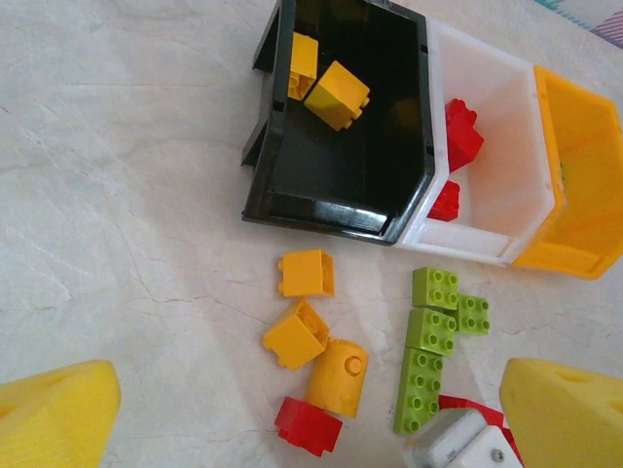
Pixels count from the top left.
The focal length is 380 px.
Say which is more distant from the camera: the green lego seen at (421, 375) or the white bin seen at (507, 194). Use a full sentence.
From the camera's viewpoint, the farther of the green lego seen at (421, 375) and the white bin seen at (507, 194) is the white bin.
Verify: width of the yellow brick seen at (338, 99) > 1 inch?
Yes
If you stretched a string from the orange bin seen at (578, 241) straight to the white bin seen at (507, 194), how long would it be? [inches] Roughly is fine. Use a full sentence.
The distance of the orange bin seen at (578, 241) from the white bin seen at (507, 194) is about 5 inches.
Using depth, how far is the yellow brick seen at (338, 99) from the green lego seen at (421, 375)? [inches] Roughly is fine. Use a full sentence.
As the crow flies, the yellow brick seen at (338, 99) to the green lego seen at (421, 375) is 9 inches.
